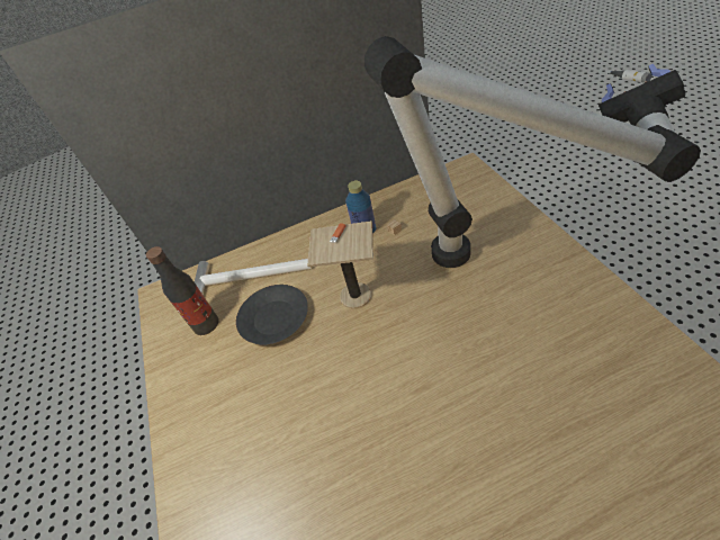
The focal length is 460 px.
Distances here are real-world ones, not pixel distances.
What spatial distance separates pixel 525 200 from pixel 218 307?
2.514 feet

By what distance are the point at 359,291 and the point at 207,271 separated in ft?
1.293

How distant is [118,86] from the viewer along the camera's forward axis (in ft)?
3.522

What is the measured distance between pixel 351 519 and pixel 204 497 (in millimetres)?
254

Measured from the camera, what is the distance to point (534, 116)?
0.693 m

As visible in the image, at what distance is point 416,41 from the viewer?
4.218ft

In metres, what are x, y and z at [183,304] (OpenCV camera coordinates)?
(-0.352, 0.069, 0.915)

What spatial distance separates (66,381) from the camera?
2013mm

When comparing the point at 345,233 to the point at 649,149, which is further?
the point at 345,233

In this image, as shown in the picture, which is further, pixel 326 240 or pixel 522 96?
pixel 326 240

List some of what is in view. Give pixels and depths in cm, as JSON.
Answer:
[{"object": "plate", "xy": [271, 314], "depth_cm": 99.6}, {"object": "hammer", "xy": [244, 273], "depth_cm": 106.8}, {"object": "bottle", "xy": [359, 205], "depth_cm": 104.2}]

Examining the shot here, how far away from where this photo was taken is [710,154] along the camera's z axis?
226.7cm

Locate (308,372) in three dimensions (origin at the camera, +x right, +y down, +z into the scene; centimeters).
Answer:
(-9.9, 20.0, 88.6)

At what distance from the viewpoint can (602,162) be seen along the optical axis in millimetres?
2366

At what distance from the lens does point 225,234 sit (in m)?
1.457

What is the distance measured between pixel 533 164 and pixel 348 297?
185.5 cm

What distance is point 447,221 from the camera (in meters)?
0.897

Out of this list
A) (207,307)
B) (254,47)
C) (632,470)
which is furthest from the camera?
(254,47)
